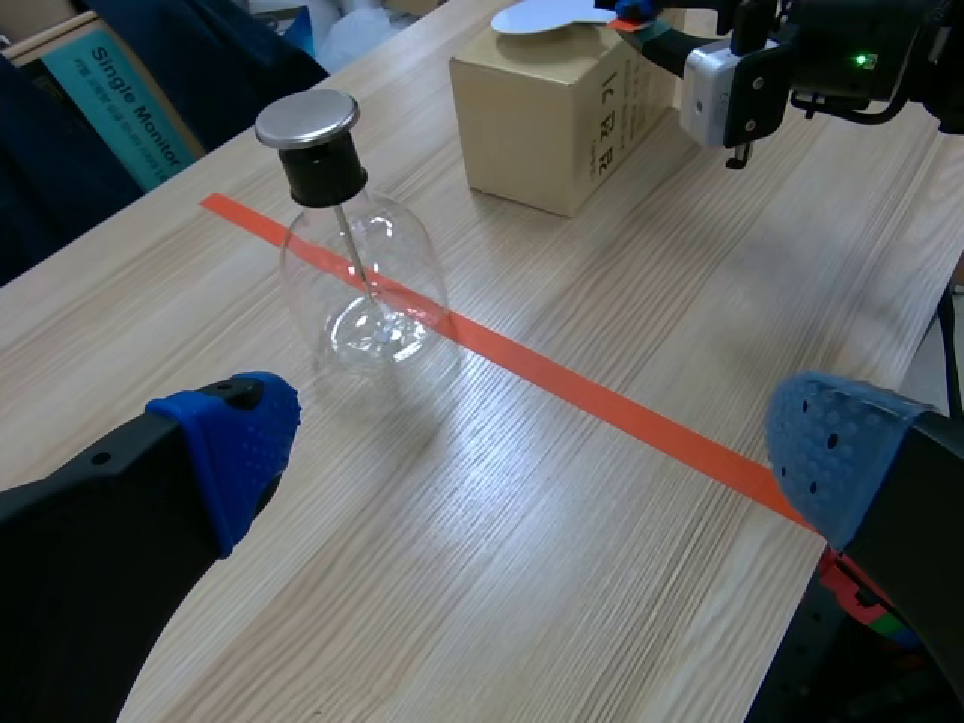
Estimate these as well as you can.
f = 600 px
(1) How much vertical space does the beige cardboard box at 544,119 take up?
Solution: about 104 millimeters
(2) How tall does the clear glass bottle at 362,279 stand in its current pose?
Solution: about 153 millimeters
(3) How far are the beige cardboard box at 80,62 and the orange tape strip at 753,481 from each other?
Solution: about 648 millimeters
